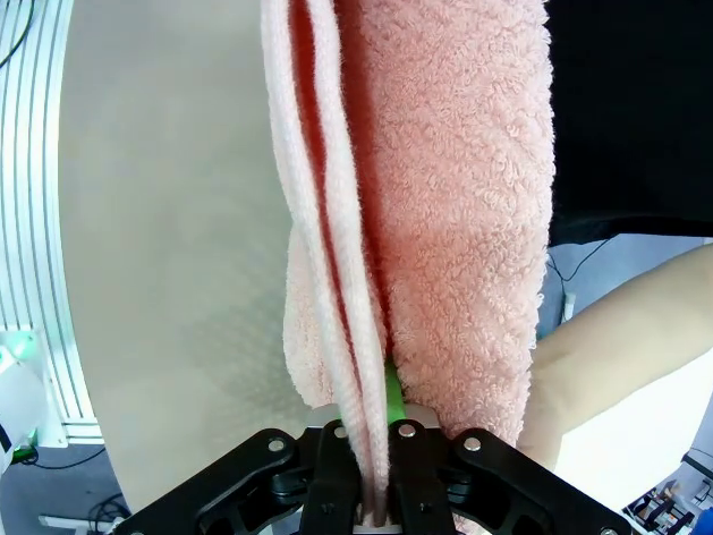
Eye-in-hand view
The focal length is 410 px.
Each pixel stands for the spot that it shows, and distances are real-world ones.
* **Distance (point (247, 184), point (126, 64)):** 22.6 centimeters
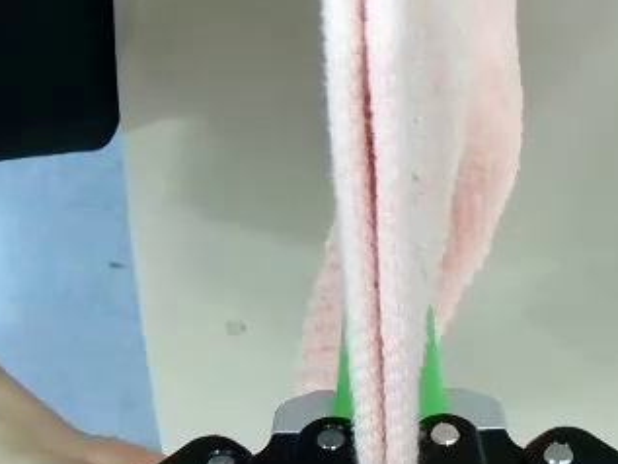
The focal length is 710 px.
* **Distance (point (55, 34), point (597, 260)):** 46.3 centimeters
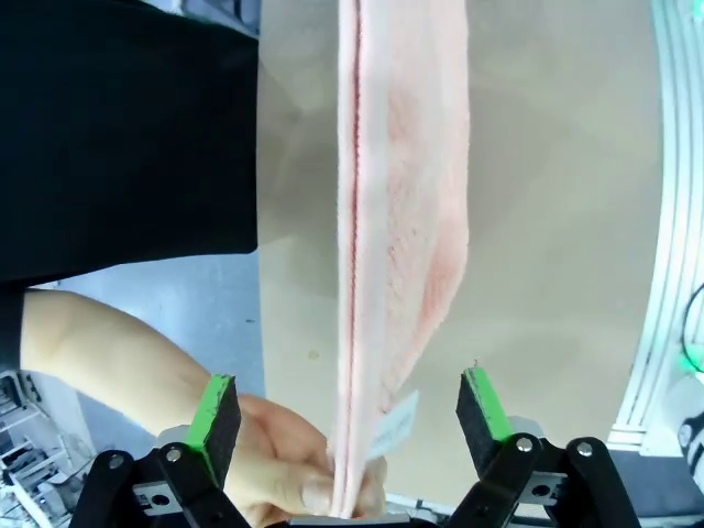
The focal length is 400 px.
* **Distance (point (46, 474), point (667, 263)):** 520.4 centimeters
